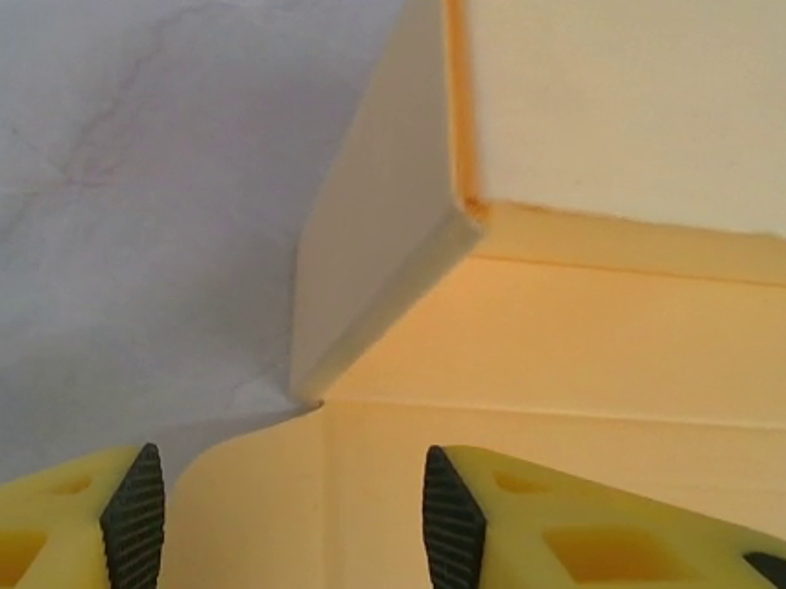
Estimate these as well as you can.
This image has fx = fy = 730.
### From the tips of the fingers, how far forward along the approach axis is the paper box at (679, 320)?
8.5 centimeters.

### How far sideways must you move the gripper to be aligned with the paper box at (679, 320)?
Right 10.0 centimeters.

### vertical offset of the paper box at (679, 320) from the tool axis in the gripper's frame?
Down 3.3 centimeters.

